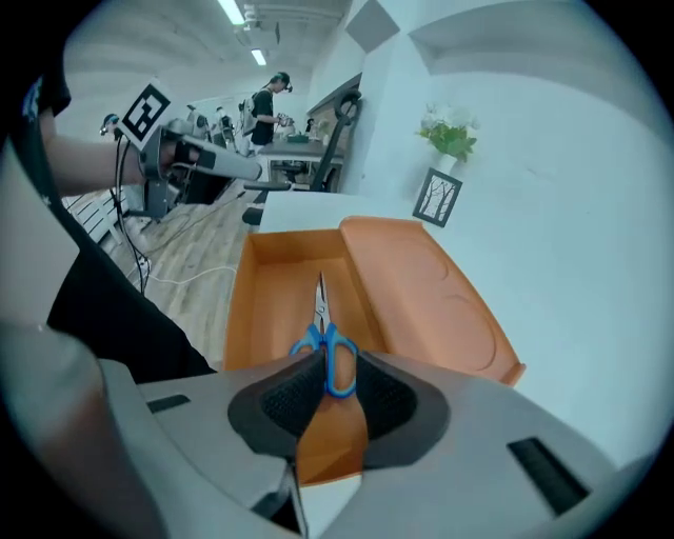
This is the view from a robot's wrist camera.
With the point at (277, 321) set to zero depth, the point at (431, 241) sits at 43 mm.
The distance separating the orange container at (277, 281) and the point at (201, 183) is roughly 167 mm.
Relative to the camera, the point at (201, 183) sits at a depth of 149 mm.
The camera is separated from the orange container at (277, 281) by 219 mm.
The camera sees the point at (384, 203) at a depth of 513 mm.
The photo places the point at (275, 316) at a depth of 186 mm.
